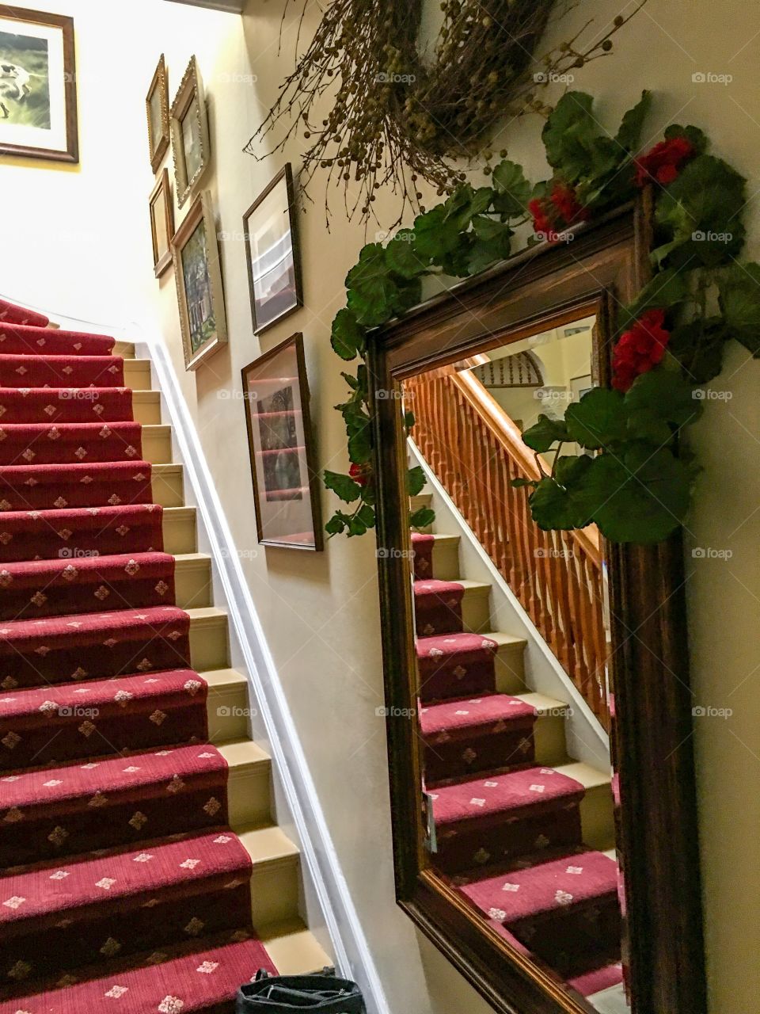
<question>What is the true length of the dark wood picture frame seen at column 307, row 439, not its size in pixels, in m? Tell me briefly.</question>
<answer>Probably 0.48 metres.</answer>
<question>I'm curious how long the framed photograph seen at column 283, row 449 is. Give it in m. Answer in a sentence.</question>
<answer>It's 0.50 metres long.</answer>
<question>Any idea how far the dark wood picture frame seen at column 307, row 439 is from the framed photograph seen at column 283, row 449, in m? Tell me briefly.</question>
<answer>Estimated: 0.19 metres.</answer>
